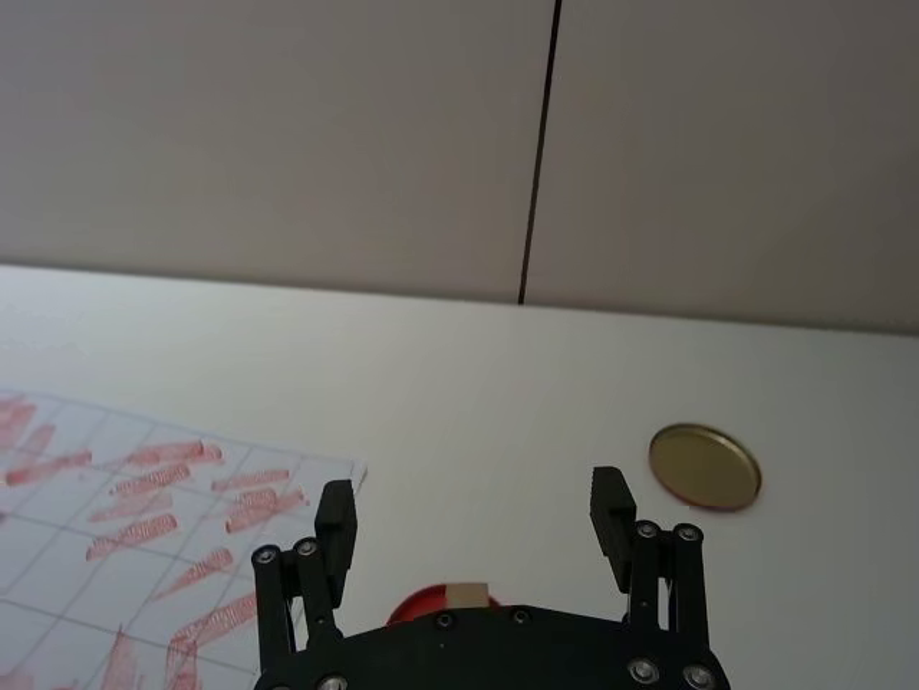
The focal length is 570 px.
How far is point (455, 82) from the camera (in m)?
0.376
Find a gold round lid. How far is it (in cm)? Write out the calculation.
Position in the image: (702, 463)
Edge pixels: (649, 453), (762, 481)
Apparent span = sqrt((762 - 649)^2 + (481 - 453)^2) = 116 px
Real span ≈ 6.8 cm
Depth = focal length * real span / apparent span = 570 * 6.8 / 116 = 33.4 cm
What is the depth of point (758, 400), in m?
0.404
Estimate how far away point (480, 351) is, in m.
0.426
